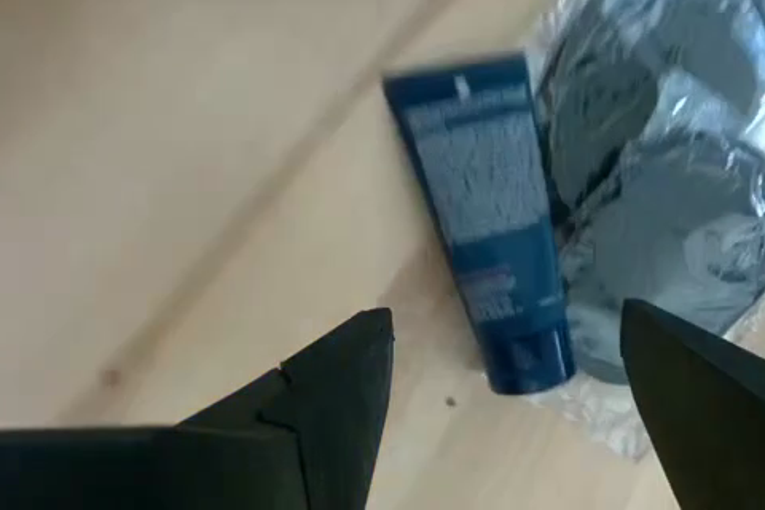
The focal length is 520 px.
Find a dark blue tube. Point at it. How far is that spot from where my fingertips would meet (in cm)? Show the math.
Where the fingertips would meet: pixel (504, 318), depth ≈ 11.0 cm
Dark blue tube: pixel (461, 105), depth ≈ 15.6 cm
Forward = object depth - fingertip depth = 15.6 - 11.0 = 4.6 cm
Right of the fingertips ≈ -0.9 cm
Down from the fingertips ≈ -5.6 cm
Straight-line distance = √(forward² + right² + down²) = √(4.6² + (-0.9)² + (-5.6)²) = 7.3 cm
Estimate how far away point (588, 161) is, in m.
0.169
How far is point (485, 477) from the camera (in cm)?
18.2
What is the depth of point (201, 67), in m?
0.135
